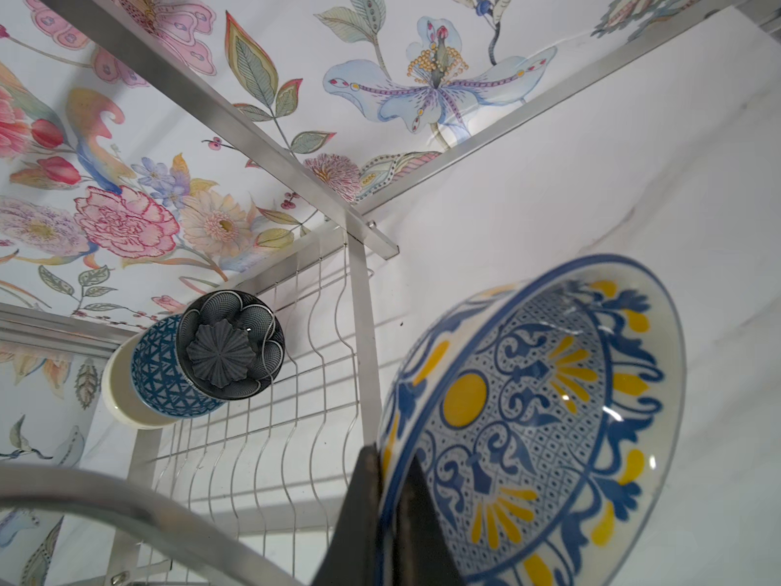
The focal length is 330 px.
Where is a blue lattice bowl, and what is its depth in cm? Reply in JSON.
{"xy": [162, 385], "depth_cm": 34.3}
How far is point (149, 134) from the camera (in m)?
0.379
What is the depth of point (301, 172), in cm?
26.1
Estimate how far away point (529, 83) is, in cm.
36.3
